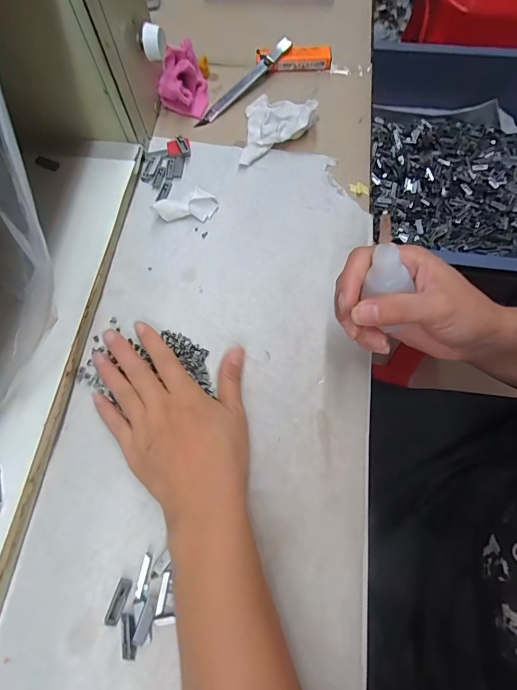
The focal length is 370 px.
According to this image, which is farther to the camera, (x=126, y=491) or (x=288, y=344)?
(x=288, y=344)

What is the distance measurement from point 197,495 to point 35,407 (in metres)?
0.141

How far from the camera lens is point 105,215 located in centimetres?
32.4

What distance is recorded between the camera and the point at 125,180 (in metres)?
0.336

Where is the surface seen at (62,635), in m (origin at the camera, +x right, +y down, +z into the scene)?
(-0.123, 0.182, 0.235)

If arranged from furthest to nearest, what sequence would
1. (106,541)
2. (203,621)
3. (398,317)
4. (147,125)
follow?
(147,125) → (106,541) → (398,317) → (203,621)

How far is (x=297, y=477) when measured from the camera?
0.868ft

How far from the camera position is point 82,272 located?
0.997 ft

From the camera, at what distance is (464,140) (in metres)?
0.659

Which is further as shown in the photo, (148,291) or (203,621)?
(148,291)

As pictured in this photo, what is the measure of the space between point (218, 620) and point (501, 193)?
2.386 feet

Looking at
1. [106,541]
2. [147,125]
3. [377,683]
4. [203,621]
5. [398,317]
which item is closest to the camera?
[203,621]

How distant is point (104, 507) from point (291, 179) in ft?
1.041

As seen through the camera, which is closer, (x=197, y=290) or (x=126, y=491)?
(x=126, y=491)

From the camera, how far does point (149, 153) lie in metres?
0.365

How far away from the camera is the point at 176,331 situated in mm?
303

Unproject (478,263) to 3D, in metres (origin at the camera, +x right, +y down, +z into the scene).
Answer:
(0.270, -0.100, 0.460)

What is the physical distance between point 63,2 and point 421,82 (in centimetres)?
60.6

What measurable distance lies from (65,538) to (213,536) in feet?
0.405

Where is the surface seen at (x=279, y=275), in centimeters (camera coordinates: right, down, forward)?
(1.8, -6.0, 32.2)

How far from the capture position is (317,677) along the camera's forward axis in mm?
224

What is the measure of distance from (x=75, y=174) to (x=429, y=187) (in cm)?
54.1

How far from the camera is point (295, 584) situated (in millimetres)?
240
